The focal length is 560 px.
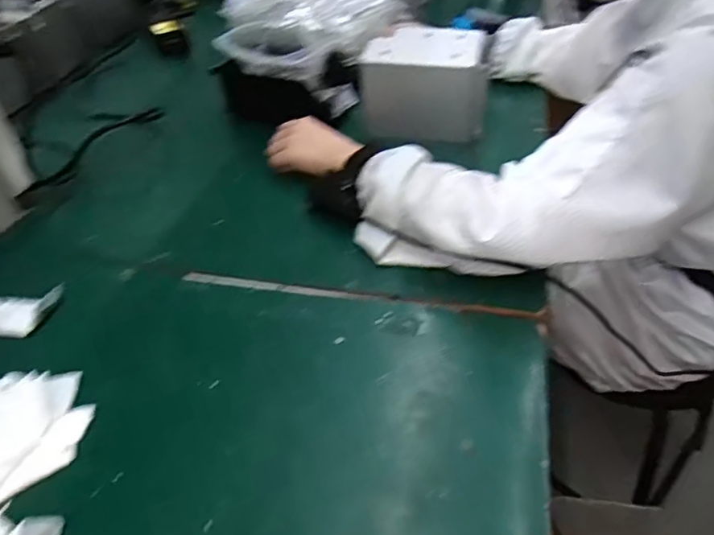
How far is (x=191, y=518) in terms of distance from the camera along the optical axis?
0.400 m

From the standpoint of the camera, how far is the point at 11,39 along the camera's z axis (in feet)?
2.673

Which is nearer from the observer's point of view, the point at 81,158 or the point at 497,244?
the point at 497,244

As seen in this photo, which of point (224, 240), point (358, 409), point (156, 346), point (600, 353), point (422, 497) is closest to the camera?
point (422, 497)

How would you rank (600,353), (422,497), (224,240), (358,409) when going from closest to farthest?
(422,497) < (358,409) < (224,240) < (600,353)

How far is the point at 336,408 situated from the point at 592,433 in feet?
2.662

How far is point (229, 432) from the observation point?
1.459 ft

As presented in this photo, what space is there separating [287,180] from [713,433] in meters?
1.210

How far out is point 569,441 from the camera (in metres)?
1.098

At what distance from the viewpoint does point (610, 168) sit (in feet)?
1.524

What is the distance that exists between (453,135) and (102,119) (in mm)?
476

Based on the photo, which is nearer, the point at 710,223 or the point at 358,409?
the point at 358,409

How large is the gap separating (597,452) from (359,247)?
77.1 cm

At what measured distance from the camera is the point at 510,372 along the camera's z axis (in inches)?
17.63

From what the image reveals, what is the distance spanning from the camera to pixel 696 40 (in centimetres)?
43.0

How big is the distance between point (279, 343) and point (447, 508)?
19.9 centimetres

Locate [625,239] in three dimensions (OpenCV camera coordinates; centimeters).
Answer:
(24.5, -2.6, 48.5)

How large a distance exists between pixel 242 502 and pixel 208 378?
111mm

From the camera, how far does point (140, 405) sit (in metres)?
0.467

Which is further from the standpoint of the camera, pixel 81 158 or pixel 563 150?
pixel 81 158

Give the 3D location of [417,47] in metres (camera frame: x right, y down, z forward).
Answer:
(0.081, -0.287, 0.716)

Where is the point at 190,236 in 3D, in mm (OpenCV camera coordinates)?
(-178, -35, 620)

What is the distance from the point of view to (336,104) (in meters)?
0.767
